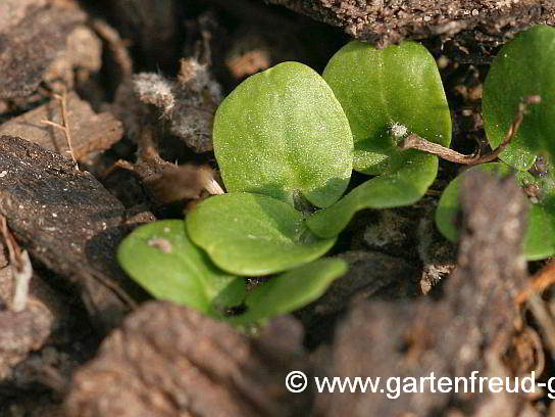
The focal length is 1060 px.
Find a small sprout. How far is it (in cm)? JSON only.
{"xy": [544, 134], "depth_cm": 7.3}
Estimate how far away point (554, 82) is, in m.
0.071
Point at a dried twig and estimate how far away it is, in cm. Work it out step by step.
Pixel: (468, 157)
Opposite edges: (401, 148), (540, 101)
Size in the image = √((540 − 401)² + (148 − 101)²) = 147 px
Real size ≈ 1.0 cm
Distance = focal length × real size ÷ size in the image = 1060 × 1.0 ÷ 147 = 7.2 cm
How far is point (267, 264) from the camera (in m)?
0.068
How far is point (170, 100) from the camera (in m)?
0.083
